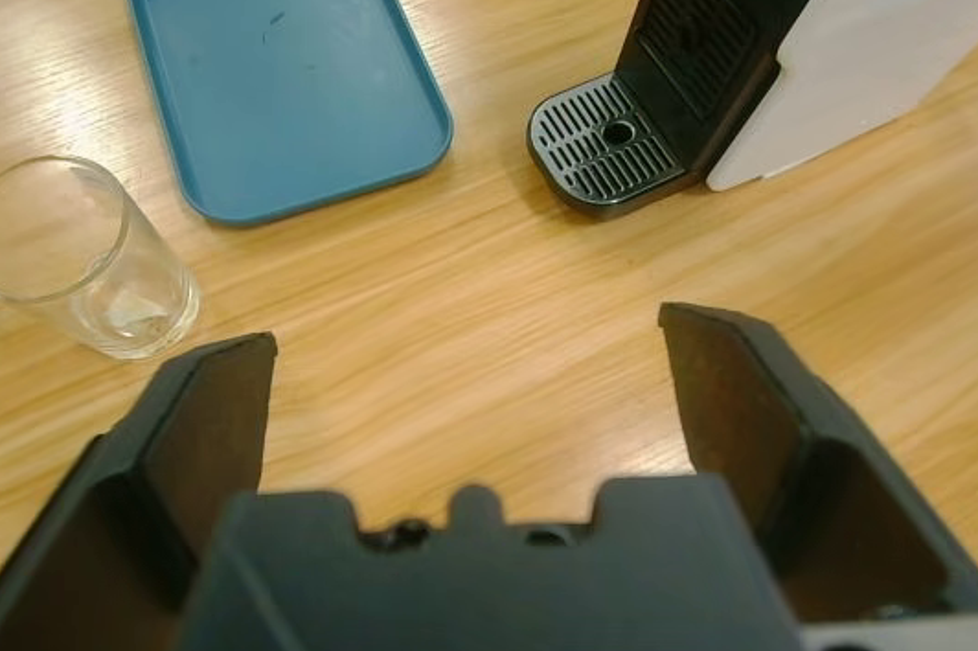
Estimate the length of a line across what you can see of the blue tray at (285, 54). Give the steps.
Real size ~ 17.3 cm
Edges: (157, 100), (409, 25)
Size in pixels = sqrt((409 - 157)**2 + (100 - 25)**2) = 263 px
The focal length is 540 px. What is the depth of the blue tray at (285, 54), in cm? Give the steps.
Distance = focal length * real size / size in pixels = 540 * 17.3 / 263 = 35.5 cm
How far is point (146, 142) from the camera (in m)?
0.342
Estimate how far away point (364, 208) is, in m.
0.336
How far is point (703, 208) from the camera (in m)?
0.348
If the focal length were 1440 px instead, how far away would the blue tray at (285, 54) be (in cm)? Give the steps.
Distance = focal length * real size / size in pixels = 1440 * 17.3 / 263 = 94.7 cm
